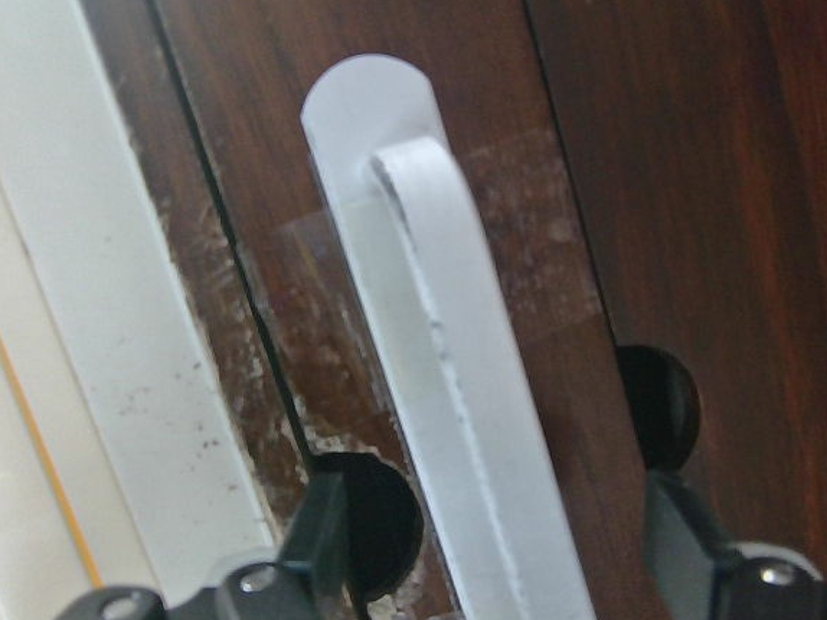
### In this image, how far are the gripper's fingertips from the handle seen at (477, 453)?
Around 1.5 in to the handle seen at (477, 453).

